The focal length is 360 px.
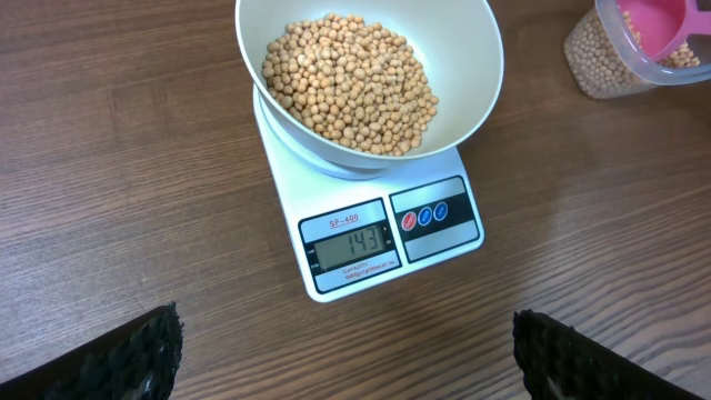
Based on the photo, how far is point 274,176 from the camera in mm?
264

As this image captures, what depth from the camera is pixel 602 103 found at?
0.383m

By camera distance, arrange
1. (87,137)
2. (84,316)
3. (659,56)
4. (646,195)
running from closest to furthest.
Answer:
(84,316)
(87,137)
(659,56)
(646,195)

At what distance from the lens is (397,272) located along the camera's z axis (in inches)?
10.79

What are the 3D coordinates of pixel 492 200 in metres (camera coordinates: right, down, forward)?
(0.122, 0.000, 0.323)

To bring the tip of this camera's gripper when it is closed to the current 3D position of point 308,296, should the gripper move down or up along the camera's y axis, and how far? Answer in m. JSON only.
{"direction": "down", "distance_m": 0.037}

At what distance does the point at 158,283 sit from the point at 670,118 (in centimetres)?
53.5

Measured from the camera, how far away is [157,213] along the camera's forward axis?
25.8cm

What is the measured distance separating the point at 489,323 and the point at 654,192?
0.787 ft

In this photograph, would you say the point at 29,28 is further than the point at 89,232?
Yes

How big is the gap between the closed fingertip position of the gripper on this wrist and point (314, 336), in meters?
0.182

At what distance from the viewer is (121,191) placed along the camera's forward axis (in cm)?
25.7

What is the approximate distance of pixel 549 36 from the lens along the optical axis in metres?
0.390

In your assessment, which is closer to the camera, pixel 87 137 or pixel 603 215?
pixel 87 137

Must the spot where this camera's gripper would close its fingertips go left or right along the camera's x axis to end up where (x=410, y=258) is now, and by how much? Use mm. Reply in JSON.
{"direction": "right", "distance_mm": 42}

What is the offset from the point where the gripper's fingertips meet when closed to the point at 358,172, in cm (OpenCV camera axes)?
(0.2, -5.4, 16.3)

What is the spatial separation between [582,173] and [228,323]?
349 mm

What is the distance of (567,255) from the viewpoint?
327mm

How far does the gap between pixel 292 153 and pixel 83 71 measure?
17.3 centimetres

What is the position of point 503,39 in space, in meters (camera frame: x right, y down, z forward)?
(0.154, -0.168, 0.373)

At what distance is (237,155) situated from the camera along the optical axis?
0.282m

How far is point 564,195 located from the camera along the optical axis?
34.3 centimetres

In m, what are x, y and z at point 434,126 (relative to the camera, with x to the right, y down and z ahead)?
(0.058, -0.055, 0.266)

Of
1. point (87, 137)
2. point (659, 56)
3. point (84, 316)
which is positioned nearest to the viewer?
point (84, 316)

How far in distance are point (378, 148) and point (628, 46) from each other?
0.248 meters

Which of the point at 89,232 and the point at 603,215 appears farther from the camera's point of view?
the point at 603,215

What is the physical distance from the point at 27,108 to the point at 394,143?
0.867 ft
